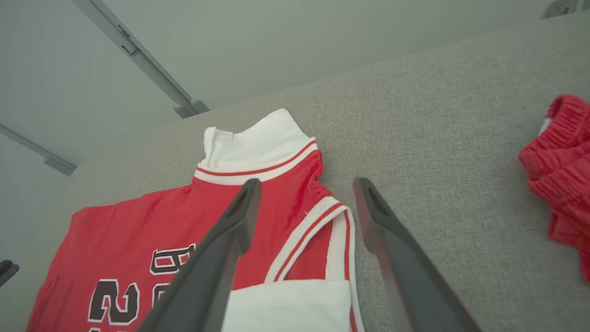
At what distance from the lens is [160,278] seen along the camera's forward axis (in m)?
0.225

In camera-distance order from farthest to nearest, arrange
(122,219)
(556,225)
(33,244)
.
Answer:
(33,244)
(122,219)
(556,225)

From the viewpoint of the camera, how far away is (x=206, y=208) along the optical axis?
241 millimetres

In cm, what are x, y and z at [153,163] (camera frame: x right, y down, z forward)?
(-21.6, -0.4, 36.2)

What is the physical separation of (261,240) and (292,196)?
45 mm

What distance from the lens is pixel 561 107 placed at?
14.2 centimetres

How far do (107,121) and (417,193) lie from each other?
3.553 ft

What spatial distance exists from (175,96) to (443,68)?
29.16 inches

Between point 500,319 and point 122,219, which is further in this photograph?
point 122,219

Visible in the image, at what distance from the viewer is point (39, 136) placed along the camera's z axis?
1.006 m

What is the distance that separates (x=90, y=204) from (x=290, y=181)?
0.367 metres

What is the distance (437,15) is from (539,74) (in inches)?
13.72

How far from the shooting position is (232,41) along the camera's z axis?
1.870ft

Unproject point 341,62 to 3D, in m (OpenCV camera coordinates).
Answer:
(0.110, -0.247, 0.560)

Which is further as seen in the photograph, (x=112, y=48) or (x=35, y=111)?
(x=35, y=111)

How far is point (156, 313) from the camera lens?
5.5cm

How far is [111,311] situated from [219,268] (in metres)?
0.254

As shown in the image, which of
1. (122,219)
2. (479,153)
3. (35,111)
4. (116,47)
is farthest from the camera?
(35,111)

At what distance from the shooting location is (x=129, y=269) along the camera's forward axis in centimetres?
24.9

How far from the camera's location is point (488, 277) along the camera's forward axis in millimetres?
134

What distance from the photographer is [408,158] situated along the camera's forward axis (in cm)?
19.4

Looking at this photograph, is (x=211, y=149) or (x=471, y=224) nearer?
(x=471, y=224)

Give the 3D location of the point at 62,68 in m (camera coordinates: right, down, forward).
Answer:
(-0.709, -0.298, 0.697)
